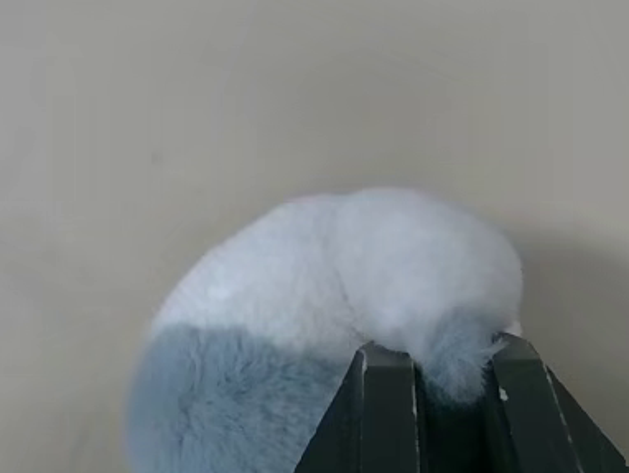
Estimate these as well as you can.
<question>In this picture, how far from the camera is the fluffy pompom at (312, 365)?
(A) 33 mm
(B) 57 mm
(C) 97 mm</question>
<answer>(C) 97 mm</answer>
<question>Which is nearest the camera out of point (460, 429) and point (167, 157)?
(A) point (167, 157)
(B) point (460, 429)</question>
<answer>(B) point (460, 429)</answer>
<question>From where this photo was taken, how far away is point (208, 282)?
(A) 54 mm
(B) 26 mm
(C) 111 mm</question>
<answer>(C) 111 mm</answer>
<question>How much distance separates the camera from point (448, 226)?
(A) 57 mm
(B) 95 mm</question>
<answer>(B) 95 mm</answer>
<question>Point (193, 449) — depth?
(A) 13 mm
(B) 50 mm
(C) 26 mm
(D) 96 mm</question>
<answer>(D) 96 mm</answer>
